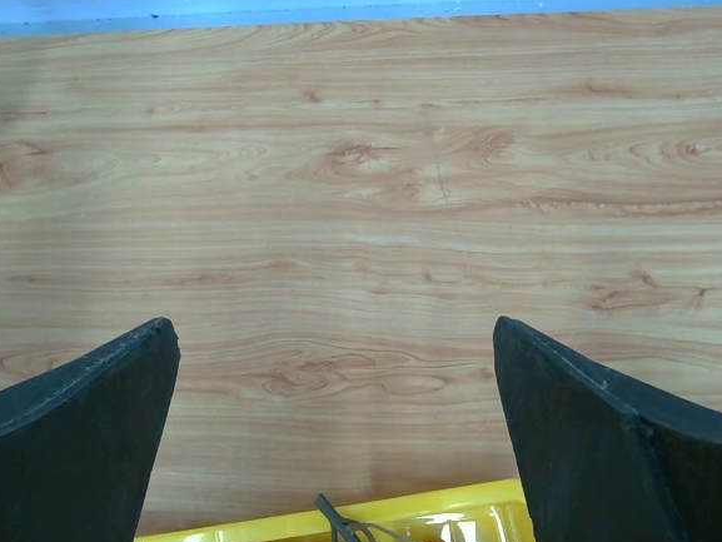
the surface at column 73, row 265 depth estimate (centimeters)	42.7
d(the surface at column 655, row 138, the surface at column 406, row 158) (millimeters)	205
